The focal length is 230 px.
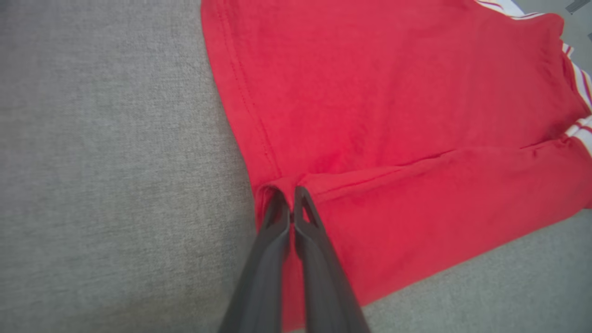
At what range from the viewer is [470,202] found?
160 millimetres

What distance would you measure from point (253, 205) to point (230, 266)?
0.032 metres

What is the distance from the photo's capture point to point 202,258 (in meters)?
0.107

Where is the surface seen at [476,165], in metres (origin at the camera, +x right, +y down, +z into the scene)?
(0.134, -0.007, 0.166)

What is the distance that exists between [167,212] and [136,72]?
8.0 cm

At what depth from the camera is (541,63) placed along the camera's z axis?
0.802ft

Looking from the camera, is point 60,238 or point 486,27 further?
point 486,27

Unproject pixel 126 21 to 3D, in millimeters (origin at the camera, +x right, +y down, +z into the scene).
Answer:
(-101, -91, 129)

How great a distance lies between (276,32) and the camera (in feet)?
0.502

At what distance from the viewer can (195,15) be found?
143 millimetres

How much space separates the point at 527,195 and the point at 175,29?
0.289m

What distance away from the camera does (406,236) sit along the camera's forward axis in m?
0.140

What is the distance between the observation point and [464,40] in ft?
0.683

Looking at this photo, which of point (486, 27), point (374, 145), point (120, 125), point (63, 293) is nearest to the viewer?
point (63, 293)

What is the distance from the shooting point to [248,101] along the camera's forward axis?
0.437 ft

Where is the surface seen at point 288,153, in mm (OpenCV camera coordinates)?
(-5, -12, 131)

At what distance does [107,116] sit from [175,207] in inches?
2.32

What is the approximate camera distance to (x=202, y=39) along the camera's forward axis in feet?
0.457

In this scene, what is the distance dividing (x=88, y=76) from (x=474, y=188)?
25.3cm

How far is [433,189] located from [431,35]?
0.473ft

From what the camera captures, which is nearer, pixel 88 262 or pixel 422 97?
pixel 88 262

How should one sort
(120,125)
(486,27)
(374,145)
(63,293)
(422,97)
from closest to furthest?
1. (63,293)
2. (120,125)
3. (374,145)
4. (422,97)
5. (486,27)
